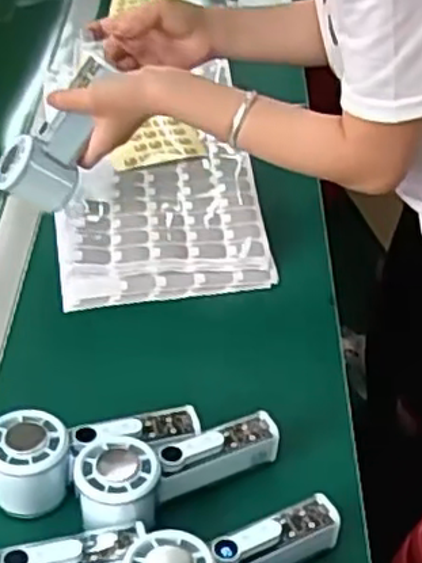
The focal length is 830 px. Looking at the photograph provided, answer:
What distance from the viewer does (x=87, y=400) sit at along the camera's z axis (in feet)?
2.46

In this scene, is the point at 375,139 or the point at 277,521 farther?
the point at 375,139

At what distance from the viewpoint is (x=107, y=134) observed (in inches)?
31.48

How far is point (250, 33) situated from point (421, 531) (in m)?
0.59

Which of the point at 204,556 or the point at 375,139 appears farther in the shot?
the point at 375,139

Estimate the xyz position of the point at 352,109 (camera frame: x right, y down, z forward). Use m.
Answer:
(0.120, -0.145, 0.713)

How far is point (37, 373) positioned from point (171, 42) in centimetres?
35.9

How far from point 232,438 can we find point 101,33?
0.47m

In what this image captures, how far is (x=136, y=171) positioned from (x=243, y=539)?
0.50 m

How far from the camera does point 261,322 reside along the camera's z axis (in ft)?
2.55

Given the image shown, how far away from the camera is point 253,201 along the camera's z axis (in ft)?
2.87

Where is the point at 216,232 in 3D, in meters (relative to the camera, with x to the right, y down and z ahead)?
(0.006, -0.048, 0.844)

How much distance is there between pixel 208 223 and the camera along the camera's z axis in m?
0.85

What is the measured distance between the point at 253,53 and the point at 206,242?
0.684ft

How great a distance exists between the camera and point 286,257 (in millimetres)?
833

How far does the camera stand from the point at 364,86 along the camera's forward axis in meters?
0.69

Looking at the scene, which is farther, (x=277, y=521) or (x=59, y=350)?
(x=59, y=350)

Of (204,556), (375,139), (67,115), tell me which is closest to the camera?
(204,556)

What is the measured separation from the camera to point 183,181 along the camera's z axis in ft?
2.99

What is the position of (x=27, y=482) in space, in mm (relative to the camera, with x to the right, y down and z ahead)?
(-126, 139, 568)

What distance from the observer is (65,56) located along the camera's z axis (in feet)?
3.83

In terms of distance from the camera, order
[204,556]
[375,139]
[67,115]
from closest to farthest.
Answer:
[204,556] → [375,139] → [67,115]

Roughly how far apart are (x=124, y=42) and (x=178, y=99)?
95 millimetres
